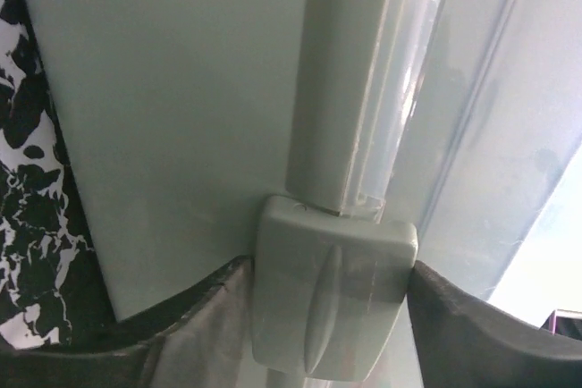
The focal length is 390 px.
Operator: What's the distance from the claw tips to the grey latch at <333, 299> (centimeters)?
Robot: 1.5 centimeters
